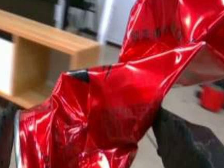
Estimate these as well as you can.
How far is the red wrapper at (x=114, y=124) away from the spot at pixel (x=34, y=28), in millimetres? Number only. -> 1176
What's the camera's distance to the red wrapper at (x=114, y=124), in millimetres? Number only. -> 116
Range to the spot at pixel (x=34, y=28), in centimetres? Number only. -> 120.8
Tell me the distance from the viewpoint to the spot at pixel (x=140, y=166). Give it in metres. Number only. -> 1.311
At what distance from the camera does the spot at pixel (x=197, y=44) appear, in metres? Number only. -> 0.116
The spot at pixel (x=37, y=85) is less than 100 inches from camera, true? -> Yes
